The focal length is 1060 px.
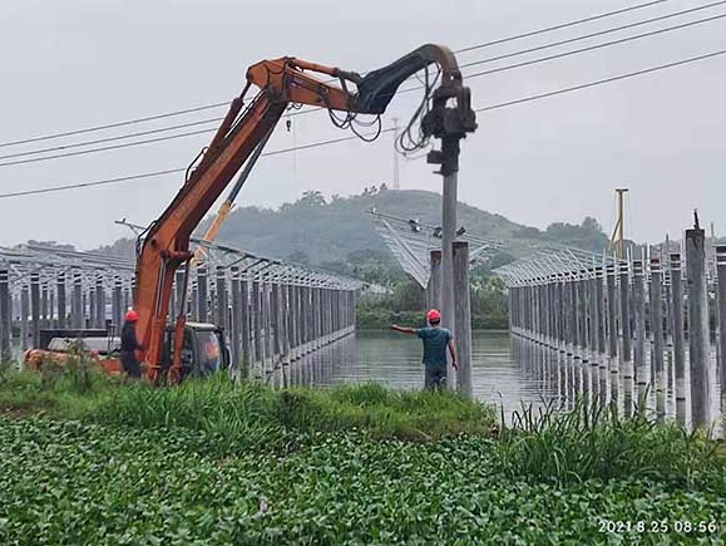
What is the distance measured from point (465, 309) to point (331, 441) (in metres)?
4.08

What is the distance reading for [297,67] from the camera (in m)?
15.3

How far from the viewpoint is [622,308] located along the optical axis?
2708cm

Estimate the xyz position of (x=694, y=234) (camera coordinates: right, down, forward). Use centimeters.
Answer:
(444, -52, 1423)

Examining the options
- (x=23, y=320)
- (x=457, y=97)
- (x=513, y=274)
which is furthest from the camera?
(x=513, y=274)

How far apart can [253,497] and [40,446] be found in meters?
3.79

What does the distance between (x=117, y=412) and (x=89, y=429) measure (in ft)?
2.79

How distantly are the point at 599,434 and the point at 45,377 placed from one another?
362 inches

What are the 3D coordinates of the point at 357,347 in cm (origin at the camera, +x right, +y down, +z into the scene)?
(-23, 346, 4966)

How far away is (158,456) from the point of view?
922cm

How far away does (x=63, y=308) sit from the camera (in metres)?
29.2

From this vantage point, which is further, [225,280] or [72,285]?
[72,285]

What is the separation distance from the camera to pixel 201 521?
20.6ft

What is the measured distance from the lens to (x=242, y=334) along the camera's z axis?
2813 centimetres

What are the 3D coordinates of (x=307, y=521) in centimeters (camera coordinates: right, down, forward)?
(-33, 148, 631)

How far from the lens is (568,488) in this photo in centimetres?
755

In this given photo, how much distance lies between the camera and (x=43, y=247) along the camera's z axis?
29.8 metres

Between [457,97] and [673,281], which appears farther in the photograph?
[673,281]

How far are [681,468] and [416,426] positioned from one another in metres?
3.73

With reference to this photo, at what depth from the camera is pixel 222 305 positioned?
25711 mm

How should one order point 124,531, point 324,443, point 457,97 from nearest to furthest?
1. point 124,531
2. point 324,443
3. point 457,97

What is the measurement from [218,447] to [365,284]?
5966cm

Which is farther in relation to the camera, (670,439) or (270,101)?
(270,101)
